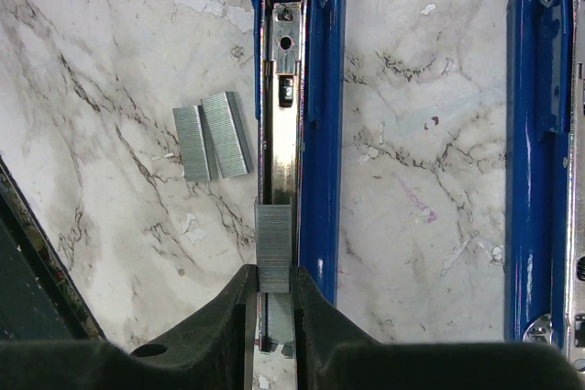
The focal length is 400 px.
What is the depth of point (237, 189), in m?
0.183
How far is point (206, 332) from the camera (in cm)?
8.4
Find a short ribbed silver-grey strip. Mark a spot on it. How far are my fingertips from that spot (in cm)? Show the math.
Where the fingertips would meet: at (277, 273), depth ≈ 14.9 cm
Short ribbed silver-grey strip: at (219, 105), depth ≈ 16.6 cm
Forward = object depth - fingertip depth = 16.6 - 14.9 = 1.7 cm
Right of the fingertips ≈ -2.5 cm
Down from the fingertips ≈ -6.8 cm
Straight-line distance = √(forward² + right² + down²) = √(1.7² + (-2.5)² + (-6.8)²) = 7.4 cm
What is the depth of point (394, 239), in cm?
17.2
